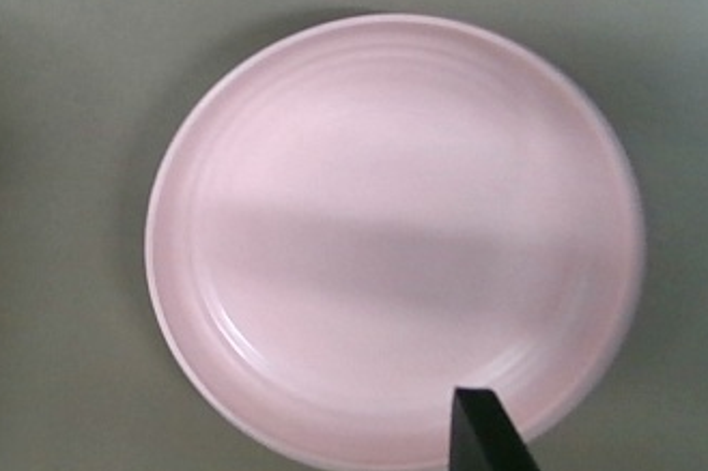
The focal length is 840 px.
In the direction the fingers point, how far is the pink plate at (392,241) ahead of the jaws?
19.6 cm
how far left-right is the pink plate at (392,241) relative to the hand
Right by 6.8 cm
